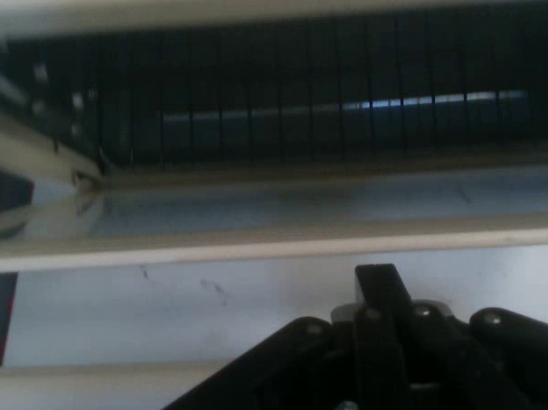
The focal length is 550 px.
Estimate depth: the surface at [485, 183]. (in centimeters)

44.8 cm

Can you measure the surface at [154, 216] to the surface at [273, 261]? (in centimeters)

10.8 cm

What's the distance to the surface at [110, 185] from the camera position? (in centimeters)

46.3 cm

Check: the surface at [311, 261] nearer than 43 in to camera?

yes

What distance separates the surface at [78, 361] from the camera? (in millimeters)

452 mm

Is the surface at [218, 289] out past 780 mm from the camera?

no

